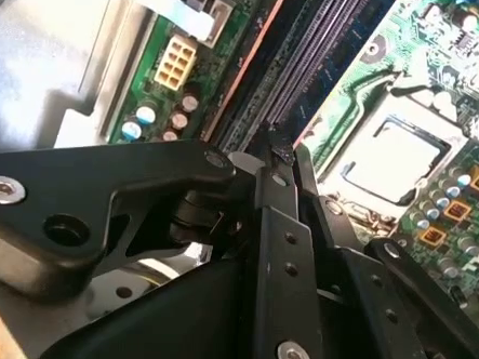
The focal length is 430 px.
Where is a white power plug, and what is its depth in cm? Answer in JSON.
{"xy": [176, 63], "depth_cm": 16.2}
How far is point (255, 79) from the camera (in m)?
0.170
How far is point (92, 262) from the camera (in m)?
0.068
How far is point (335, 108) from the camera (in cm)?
18.5
